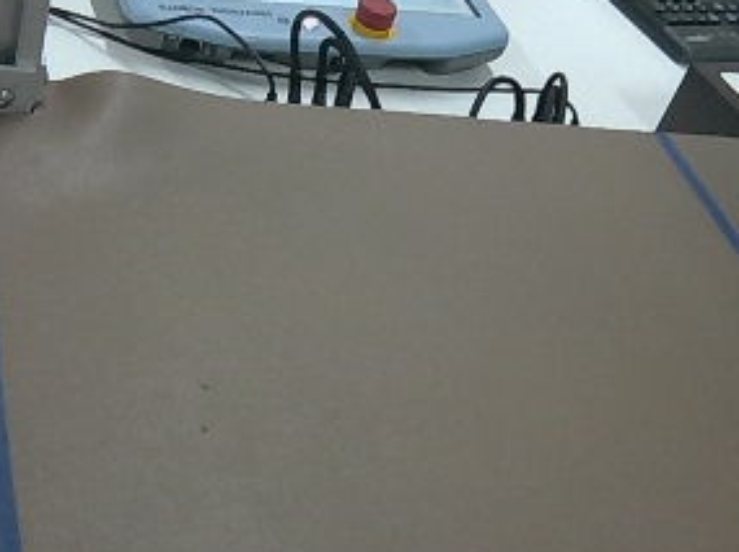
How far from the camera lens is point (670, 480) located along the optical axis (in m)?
0.506

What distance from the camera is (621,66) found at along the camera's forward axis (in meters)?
1.014

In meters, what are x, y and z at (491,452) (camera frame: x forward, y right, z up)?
(0.488, 0.049, -0.071)

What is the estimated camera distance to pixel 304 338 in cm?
50.6

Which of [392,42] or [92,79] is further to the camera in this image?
[392,42]

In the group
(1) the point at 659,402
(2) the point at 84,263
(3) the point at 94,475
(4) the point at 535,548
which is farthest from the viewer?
(1) the point at 659,402

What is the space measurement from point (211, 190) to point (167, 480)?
6.60 inches

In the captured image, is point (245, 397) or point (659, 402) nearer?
point (245, 397)

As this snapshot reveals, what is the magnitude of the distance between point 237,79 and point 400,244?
0.295 meters

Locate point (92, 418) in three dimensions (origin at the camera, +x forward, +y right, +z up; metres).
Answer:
(0.444, -0.099, -0.051)

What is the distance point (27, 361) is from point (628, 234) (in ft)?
1.062

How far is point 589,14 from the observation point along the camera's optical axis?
107.2cm

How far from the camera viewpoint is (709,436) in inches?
21.03

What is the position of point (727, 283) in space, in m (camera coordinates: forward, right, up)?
(0.627, 0.189, -0.004)

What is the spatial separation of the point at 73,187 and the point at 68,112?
51 mm

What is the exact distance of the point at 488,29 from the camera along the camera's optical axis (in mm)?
915

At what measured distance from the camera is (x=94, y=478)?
0.426 metres

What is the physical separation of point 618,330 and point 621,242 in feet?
0.231

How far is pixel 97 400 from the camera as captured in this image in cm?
45.1

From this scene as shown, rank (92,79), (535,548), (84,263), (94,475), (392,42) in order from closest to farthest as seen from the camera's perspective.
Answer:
(94,475) < (535,548) < (84,263) < (92,79) < (392,42)

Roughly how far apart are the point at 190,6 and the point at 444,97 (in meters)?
0.195

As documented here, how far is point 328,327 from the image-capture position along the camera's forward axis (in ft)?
1.685

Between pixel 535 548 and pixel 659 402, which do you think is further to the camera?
pixel 659 402
